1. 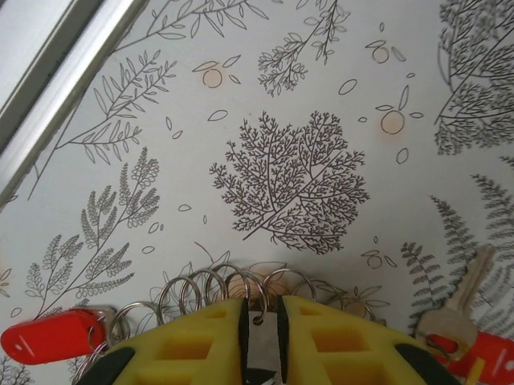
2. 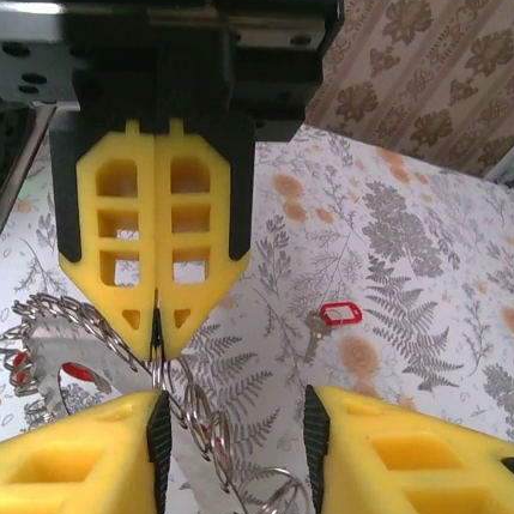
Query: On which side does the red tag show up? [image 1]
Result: left
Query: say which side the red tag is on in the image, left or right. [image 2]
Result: right
